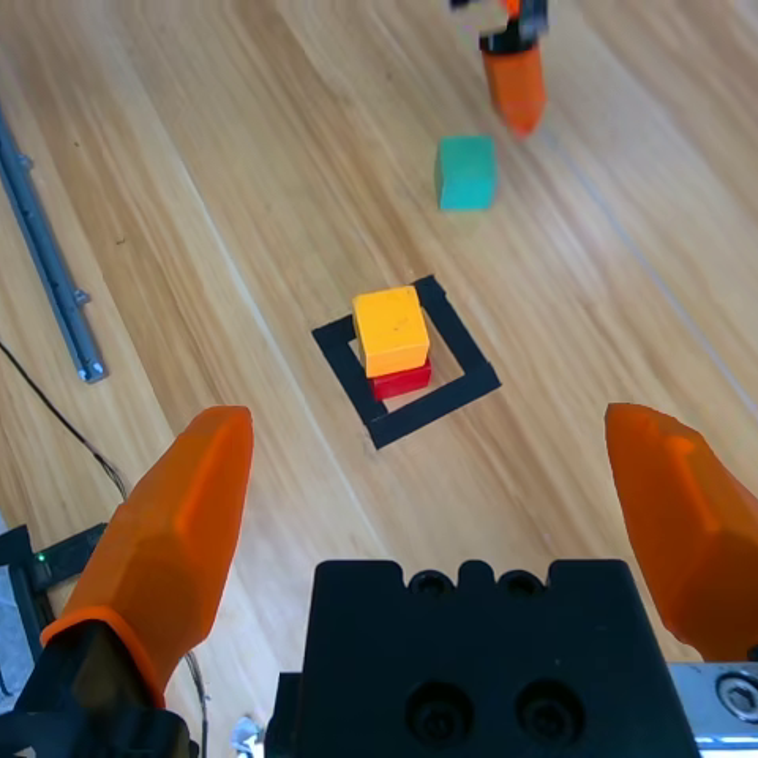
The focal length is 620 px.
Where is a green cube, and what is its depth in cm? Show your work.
Location: (466, 172)
Opposite edges: (465, 136), (465, 210)
Size in the image = 210 − 136 = 74 px
Physical size ≈ 5.5 cm
Distance = focal length × physical size / size in the image = 620 × 5.5 / 74 = 46.1 cm
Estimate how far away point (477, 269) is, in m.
0.48
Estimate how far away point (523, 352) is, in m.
0.46
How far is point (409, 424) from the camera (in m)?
0.44
